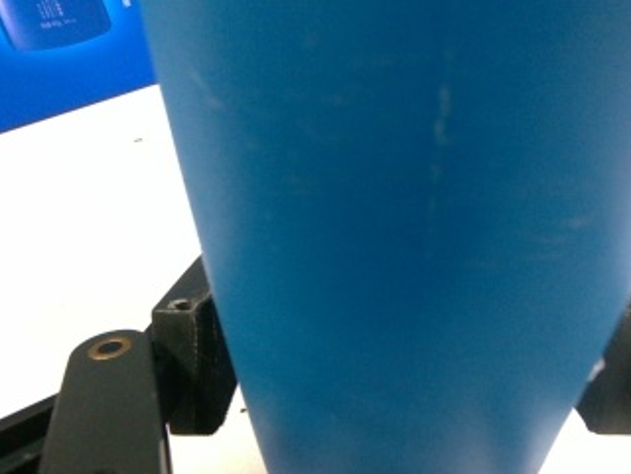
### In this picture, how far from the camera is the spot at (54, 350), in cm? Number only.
16.7

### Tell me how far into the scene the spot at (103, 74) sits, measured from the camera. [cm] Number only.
34.2

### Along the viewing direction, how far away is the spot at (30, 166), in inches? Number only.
10.9

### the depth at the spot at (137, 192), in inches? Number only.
9.7

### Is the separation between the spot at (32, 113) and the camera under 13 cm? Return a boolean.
False

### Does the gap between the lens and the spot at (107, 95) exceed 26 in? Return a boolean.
False

